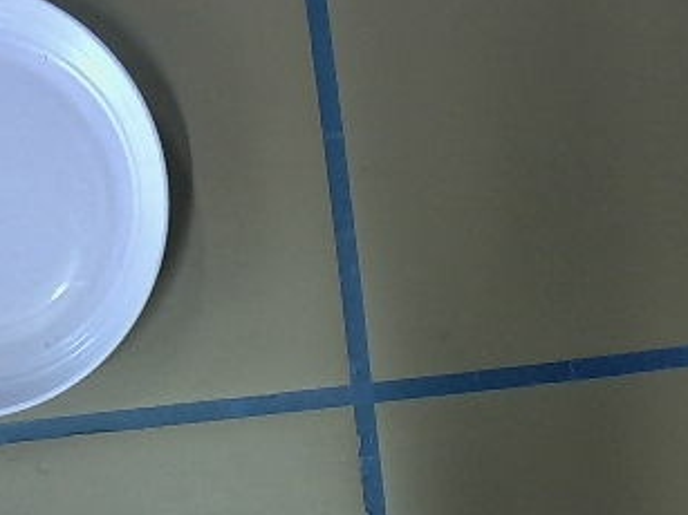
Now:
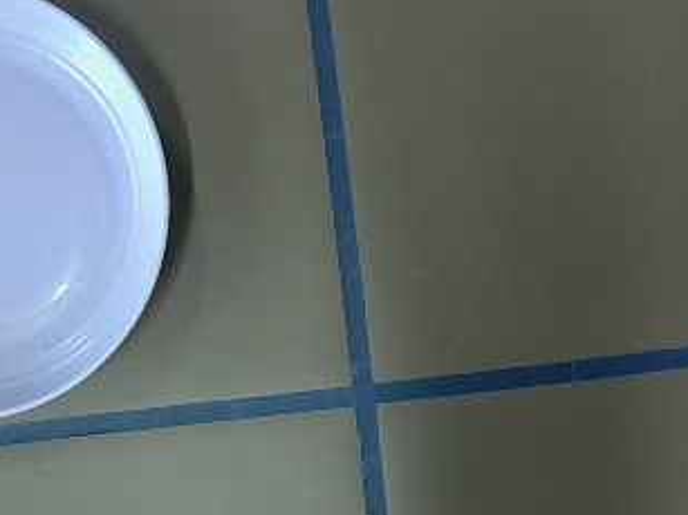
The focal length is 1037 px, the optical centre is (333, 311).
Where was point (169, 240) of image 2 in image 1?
[168, 240]
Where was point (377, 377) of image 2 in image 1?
[376, 376]
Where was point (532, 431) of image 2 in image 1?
[530, 430]
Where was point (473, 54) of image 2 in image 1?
[472, 55]
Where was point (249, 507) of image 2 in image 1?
[248, 505]
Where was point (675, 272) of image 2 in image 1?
[673, 271]
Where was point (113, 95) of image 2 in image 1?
[113, 95]
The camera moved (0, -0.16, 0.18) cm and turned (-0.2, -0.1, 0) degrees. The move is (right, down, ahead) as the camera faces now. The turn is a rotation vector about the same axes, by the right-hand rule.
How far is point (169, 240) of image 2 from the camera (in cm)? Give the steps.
Match in image 1: (168, 240)
Lens distortion: small
Without the rotation = (168, 240) rotated by (0.2, 0.1, 0) degrees = (170, 236)
Disparity in y = 236 - 240 = -4 px, too small to triangulate
Estimated depth: about 48.6 cm
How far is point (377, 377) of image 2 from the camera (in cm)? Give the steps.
Match in image 1: (376, 376)
Lens distortion: small
Without the rotation = (376, 376) rotated by (0.2, 0.1, 0) degrees = (378, 372)
Disparity in y = 372 - 377 = -5 px, too small to triangulate
Estimated depth: about 48.5 cm
